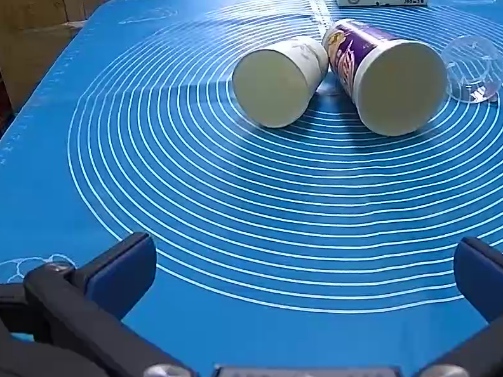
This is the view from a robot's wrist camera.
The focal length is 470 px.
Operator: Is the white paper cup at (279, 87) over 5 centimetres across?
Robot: yes
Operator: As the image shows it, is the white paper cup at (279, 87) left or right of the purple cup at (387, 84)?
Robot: left
